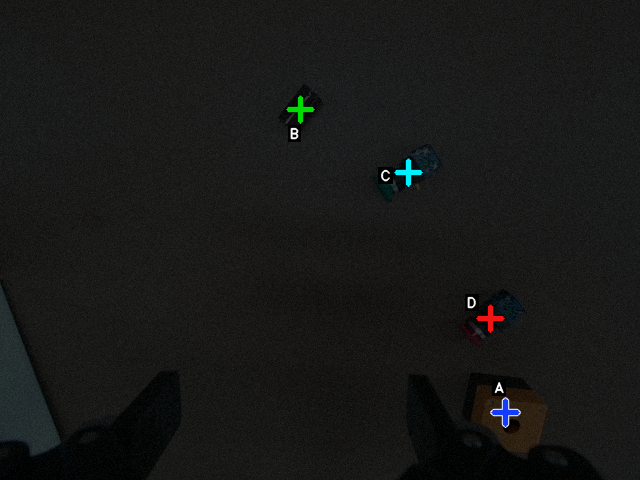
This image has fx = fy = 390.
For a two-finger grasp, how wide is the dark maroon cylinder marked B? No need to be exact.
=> 0.03m
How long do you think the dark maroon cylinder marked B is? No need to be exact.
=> 0.05m
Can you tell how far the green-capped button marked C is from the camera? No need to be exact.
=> 0.47m
